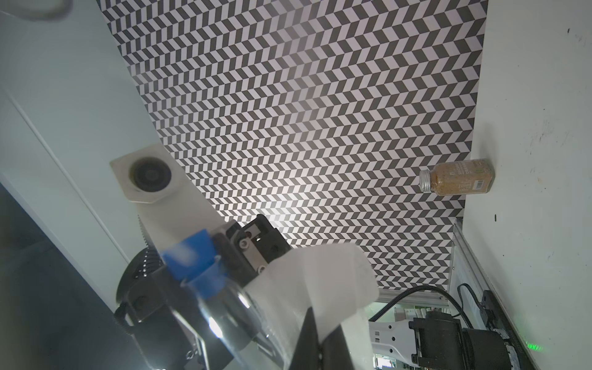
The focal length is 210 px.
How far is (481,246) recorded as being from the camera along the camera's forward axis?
437mm

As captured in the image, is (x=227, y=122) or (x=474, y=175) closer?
(x=474, y=175)

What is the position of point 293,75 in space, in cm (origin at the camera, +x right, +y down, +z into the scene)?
(-4.5, -28.2, 52.7)

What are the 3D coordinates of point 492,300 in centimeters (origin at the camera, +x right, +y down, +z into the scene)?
(33.6, 18.5, 38.4)

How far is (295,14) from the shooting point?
1.528 ft

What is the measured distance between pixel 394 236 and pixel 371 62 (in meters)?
0.477

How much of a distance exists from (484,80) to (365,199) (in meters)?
0.367

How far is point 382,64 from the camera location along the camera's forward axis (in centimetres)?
46.7

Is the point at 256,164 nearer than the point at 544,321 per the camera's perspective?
No

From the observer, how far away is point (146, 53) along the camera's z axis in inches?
23.81

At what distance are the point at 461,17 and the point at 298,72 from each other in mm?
345

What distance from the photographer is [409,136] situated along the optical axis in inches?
20.61

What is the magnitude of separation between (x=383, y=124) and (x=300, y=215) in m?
0.384

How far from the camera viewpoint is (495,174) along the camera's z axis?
0.366m

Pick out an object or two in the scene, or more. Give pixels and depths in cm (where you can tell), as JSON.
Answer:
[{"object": "white tissue", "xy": [320, 281]}, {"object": "spice jar", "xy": [458, 176], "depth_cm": 38.0}]

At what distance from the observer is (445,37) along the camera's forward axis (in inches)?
16.46

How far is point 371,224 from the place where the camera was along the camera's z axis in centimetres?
67.3

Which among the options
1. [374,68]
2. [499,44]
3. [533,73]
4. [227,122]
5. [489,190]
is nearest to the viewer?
[533,73]
